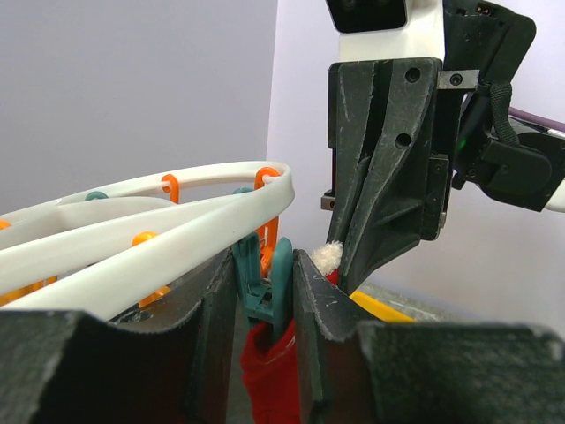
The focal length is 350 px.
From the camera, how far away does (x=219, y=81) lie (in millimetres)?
669

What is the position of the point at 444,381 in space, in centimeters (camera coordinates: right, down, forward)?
(1.5, 1.5, 3.1)

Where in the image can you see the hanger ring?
(177, 212)

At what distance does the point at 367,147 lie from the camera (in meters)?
0.184

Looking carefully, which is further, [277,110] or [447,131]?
[277,110]

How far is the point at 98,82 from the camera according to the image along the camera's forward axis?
46.4 cm

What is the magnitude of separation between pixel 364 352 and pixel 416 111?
0.526ft

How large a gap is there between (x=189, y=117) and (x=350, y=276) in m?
0.550

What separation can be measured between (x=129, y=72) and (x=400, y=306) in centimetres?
71.1

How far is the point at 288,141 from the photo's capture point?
33.83 inches

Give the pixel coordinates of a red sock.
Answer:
(269, 372)

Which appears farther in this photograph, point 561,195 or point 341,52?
point 561,195

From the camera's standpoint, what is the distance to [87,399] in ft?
0.124

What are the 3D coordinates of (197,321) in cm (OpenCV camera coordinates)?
(-1.9, 2.4, 7.6)

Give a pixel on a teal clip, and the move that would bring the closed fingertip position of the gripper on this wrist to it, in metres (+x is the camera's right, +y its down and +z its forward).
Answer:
(263, 283), offset (-0.002, 0.012, -0.003)

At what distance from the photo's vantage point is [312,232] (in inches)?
36.41

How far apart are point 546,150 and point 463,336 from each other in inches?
11.45

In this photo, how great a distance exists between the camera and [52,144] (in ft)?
1.400

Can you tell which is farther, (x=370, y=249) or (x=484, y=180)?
(x=484, y=180)

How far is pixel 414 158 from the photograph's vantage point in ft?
0.621
